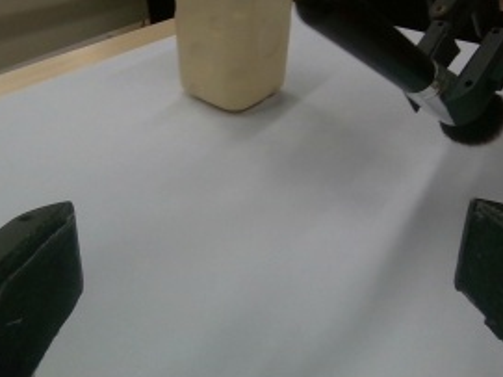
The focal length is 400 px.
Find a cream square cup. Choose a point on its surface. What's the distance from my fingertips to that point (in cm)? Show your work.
Where the fingertips would meet: pixel (263, 216), depth: about 11.4 cm
Cream square cup: pixel (232, 21), depth: about 30.9 cm
Forward = object depth - fingertip depth = 30.9 - 11.4 = 19.5 cm
Right of the fingertips: about -0.7 cm
Down from the fingertips: about -13.7 cm
Total distance = sqrt(forward^2 + right^2 + down^2) = sqrt(19.5^2 + (-0.7)^2 + (-13.7)^2) = 23.8 cm
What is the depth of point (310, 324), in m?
0.205
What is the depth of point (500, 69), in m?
0.175
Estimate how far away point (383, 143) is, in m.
0.331
